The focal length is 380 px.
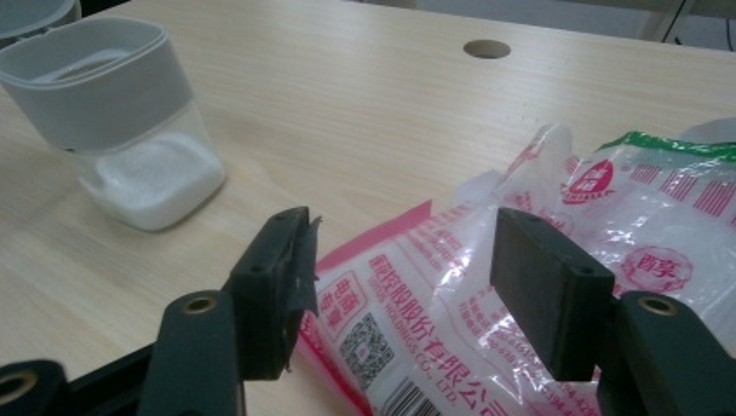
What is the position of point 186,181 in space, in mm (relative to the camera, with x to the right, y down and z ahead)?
(-115, -17, 240)

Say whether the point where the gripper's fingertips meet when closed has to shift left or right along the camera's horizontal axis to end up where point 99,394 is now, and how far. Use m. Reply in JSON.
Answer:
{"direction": "left", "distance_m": 0.051}

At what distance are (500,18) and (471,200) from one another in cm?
223.0

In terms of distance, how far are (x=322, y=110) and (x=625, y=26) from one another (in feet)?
6.58

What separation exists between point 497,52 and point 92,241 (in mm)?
397

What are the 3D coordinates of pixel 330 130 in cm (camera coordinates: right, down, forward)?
(-3.0, -6.4, 31.4)

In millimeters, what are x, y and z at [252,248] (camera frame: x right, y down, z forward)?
(-24, 9, 79)

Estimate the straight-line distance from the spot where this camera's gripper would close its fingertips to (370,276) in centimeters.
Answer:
4.8

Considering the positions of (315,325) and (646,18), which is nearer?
(315,325)

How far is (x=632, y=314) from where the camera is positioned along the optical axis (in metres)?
0.06

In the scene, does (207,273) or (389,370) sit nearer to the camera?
(389,370)

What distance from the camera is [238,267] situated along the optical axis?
0.07 m

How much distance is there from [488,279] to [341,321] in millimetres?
59

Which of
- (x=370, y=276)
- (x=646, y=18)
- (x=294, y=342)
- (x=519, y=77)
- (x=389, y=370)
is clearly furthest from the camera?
(x=646, y=18)

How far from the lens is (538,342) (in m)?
0.08

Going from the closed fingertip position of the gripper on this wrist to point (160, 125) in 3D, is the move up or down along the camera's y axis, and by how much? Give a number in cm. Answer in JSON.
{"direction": "up", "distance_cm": 5.2}

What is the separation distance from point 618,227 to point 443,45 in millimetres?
335

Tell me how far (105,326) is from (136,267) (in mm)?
38

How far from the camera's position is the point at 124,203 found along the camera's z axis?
0.744ft

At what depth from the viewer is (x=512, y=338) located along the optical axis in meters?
0.12

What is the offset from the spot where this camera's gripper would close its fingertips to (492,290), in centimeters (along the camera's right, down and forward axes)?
(3.6, 2.3, 2.2)

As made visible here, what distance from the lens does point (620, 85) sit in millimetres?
336

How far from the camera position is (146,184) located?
22.3 centimetres

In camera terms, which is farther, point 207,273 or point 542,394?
point 207,273

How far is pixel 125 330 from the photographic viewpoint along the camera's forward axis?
199 mm

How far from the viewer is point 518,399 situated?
4.37 inches

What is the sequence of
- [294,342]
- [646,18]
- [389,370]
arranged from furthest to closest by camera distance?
1. [646,18]
2. [389,370]
3. [294,342]
